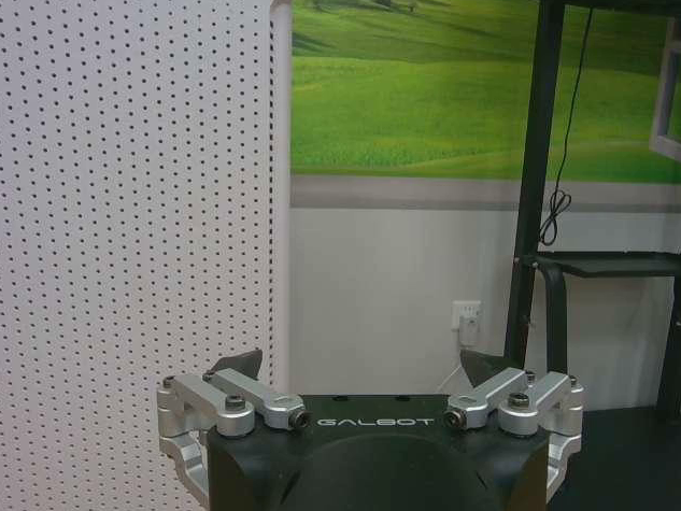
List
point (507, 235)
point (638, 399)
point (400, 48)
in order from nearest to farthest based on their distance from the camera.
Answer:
point (400, 48) → point (507, 235) → point (638, 399)

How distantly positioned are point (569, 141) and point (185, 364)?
113.6 centimetres

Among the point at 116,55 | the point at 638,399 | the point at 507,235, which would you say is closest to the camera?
the point at 116,55

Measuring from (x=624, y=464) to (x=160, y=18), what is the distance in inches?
53.25

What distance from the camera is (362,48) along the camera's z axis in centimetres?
105.9

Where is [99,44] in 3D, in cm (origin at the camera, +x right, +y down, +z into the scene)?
(-29.3, -25.6, 51.3)

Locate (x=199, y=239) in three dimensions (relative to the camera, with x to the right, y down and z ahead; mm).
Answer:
(-189, -21, 568)

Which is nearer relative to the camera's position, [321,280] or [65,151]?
[65,151]

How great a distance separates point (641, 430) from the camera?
119.6 centimetres

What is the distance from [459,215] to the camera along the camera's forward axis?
1168mm

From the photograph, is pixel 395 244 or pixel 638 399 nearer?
pixel 395 244

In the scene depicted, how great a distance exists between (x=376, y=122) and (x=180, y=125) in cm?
65.2

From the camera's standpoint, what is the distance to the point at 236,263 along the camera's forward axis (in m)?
0.581

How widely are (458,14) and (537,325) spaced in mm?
889

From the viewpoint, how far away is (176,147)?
0.545 m

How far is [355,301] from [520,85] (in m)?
0.730

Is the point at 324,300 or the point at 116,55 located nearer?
the point at 116,55

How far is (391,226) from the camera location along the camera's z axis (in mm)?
1148

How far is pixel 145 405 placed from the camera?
594mm

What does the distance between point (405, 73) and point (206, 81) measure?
0.686m

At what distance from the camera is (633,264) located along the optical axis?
0.990 meters

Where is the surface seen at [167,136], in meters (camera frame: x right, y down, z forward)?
(-0.221, -0.152, 0.541)

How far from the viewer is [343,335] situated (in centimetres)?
118.4
